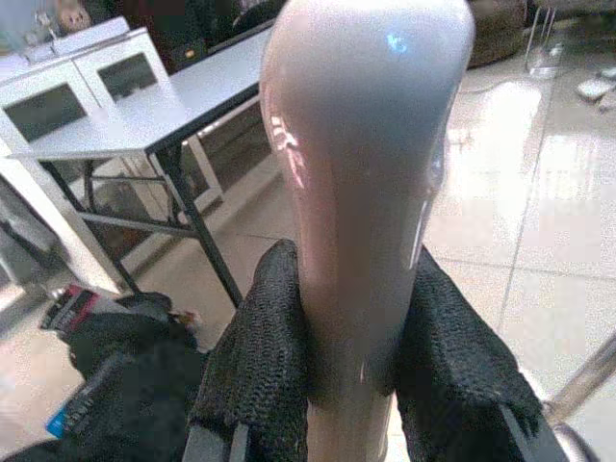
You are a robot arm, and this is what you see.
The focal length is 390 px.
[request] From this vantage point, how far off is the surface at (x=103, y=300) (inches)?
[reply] around 38.7 in
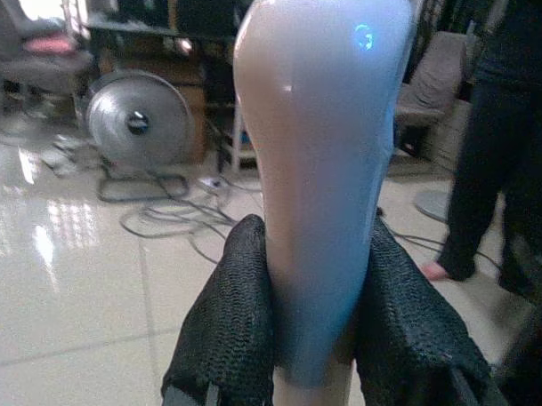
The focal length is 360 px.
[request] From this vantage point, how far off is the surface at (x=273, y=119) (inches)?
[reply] around 2.3 in
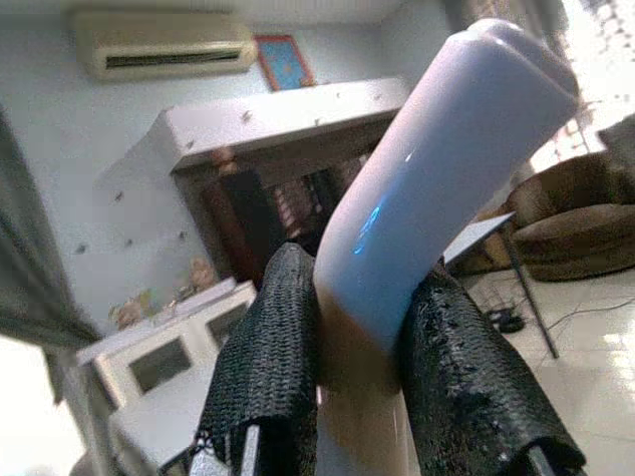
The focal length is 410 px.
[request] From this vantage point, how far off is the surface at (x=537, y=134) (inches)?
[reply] around 2.7 in
